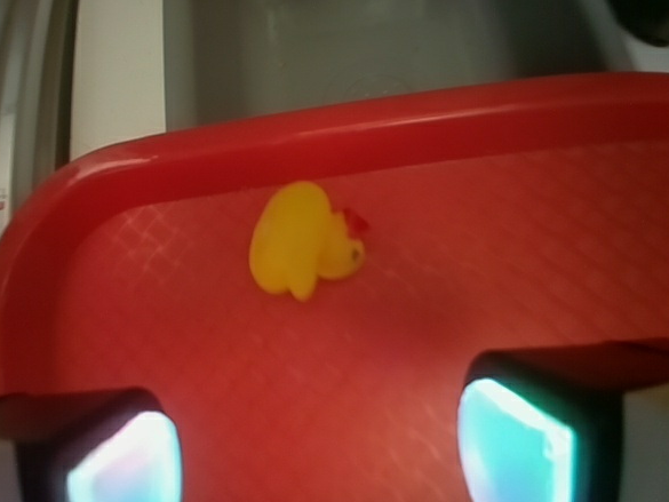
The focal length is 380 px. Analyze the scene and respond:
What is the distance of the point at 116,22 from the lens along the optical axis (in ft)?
0.51

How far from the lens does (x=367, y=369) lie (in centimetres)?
11.2

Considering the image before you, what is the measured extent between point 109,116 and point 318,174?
9.2 cm

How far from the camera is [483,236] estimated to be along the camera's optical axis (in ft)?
0.39

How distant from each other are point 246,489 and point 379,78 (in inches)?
5.79

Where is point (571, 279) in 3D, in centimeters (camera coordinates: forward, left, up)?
(11.5, -7.3, -0.9)

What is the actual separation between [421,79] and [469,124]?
0.04 metres

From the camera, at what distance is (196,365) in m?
0.12

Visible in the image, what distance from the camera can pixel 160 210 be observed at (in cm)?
12.6

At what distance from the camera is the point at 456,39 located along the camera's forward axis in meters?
0.14

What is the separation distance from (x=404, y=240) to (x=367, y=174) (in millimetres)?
25

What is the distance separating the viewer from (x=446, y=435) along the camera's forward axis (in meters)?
0.11

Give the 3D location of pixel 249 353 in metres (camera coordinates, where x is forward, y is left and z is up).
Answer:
(0.115, 0.026, -0.032)

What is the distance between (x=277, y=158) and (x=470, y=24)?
0.10 metres

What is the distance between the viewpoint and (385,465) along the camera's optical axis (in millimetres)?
107

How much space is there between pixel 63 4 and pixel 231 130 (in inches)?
4.88

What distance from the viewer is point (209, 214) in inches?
4.92

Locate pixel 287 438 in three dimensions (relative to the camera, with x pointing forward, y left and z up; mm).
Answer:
(109, 14, -56)
